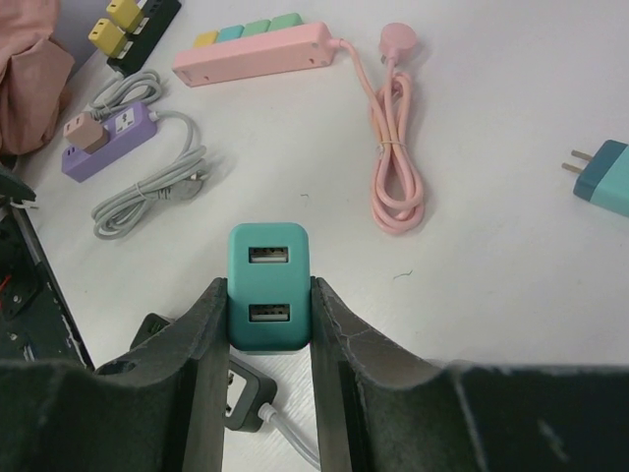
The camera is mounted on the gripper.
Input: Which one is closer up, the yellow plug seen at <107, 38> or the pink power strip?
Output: the pink power strip
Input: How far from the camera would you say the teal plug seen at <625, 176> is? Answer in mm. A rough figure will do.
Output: approximately 290 mm
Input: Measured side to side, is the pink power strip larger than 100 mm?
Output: no
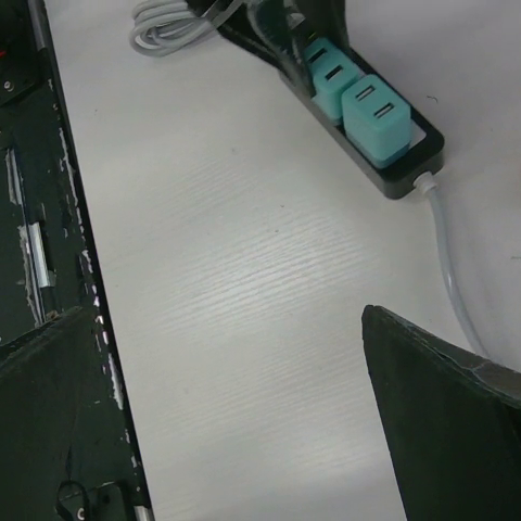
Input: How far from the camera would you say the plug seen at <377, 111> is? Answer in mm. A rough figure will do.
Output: approximately 282 mm
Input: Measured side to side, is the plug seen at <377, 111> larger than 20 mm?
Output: yes
